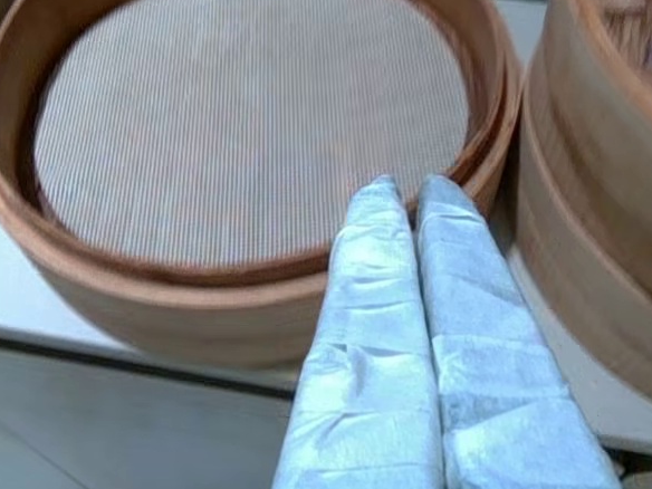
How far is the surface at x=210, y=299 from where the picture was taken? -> It's 28.6 centimetres away.
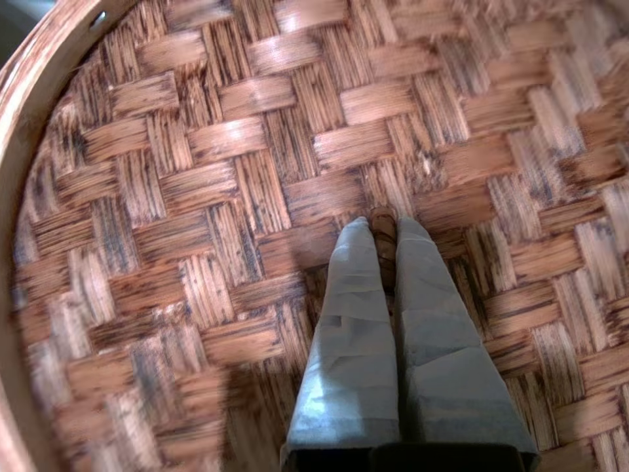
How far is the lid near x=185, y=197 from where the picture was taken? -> It's 16.3 centimetres away.
